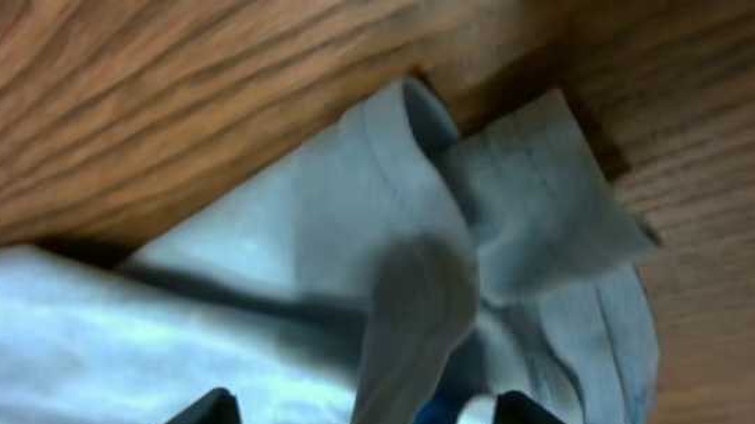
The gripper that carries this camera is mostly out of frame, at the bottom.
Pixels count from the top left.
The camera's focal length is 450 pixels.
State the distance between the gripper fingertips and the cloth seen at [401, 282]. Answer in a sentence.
The separation between the fingertips and the cloth seen at [401, 282] measures 0.032 m.
